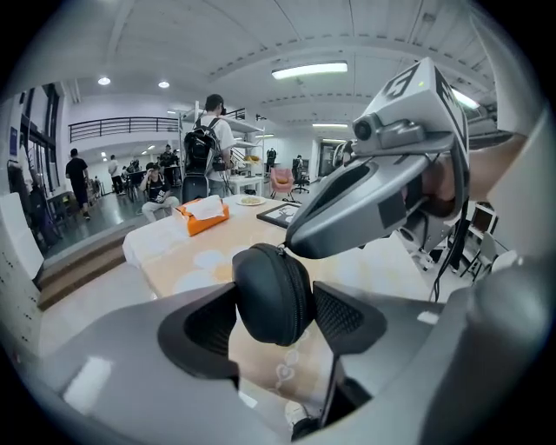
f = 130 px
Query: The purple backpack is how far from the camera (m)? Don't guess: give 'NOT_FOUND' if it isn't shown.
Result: NOT_FOUND
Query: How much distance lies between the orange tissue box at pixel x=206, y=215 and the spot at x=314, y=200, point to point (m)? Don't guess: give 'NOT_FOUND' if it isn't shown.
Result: 0.334 m
